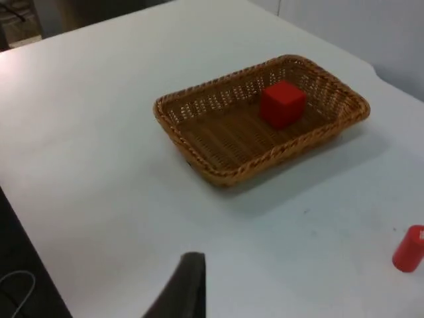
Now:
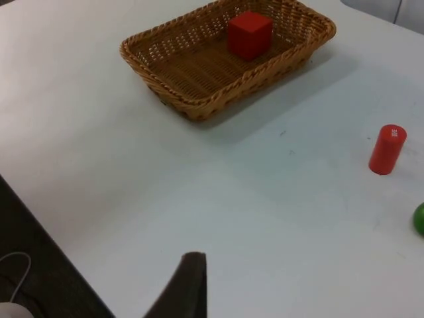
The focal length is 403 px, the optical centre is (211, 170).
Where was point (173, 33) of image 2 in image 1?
[206, 94]
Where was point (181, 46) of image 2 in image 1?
[212, 106]
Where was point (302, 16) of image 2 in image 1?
[336, 92]
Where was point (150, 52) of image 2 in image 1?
[182, 110]
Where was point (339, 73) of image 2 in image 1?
[368, 152]
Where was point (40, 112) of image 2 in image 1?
[67, 159]
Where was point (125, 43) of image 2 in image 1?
[159, 101]
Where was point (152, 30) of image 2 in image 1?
[186, 90]
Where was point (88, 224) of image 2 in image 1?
[100, 289]
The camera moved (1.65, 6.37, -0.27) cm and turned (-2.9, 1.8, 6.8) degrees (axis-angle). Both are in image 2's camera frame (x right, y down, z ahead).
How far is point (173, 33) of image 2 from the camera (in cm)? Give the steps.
Same point in image 1: (206, 94)
Lens distortion: small
Without the rotation = (206, 94) rotated by (2.9, -1.8, -6.8) degrees = (183, 74)
Disparity in y = 74 - 33 = 41 px
Pixels from centre = 74 - 170 = -96 px
Depth = (focal length * move down - pixels from centre * move ahead) / disparity = (403 * 6.37 - (-96) * (-0.27)) / 41 = (2567.11 - 25.92) / 41 = 2541.19 / 41 = 62.0 cm
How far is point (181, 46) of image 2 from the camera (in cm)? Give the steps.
Same point in image 1: (212, 106)
Lens distortion: small
Without the rotation = (212, 106) rotated by (2.9, -1.8, -6.8) degrees = (190, 86)
Disparity in y = 86 - 46 = 40 px
Pixels from centre = 86 - 170 = -84 px
Depth = (focal length * move down - pixels from centre * move ahead) / disparity = (403 * 6.37 - (-84) * (-0.27)) / 40 = (2567.11 - 22.68) / 40 = 2544.43 / 40 = 63.6 cm
